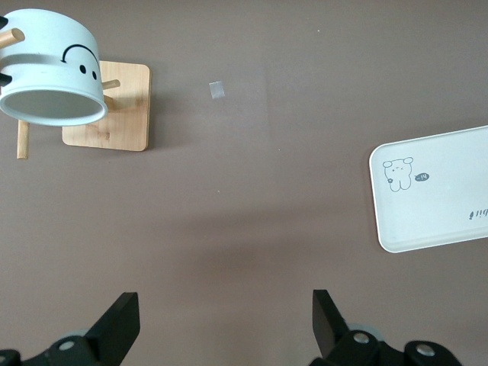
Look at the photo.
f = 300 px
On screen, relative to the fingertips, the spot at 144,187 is higher.
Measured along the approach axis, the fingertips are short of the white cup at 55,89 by 120 millimeters.
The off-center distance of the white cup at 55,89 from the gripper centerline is 167 millimeters left.
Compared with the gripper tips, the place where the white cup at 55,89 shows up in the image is higher.
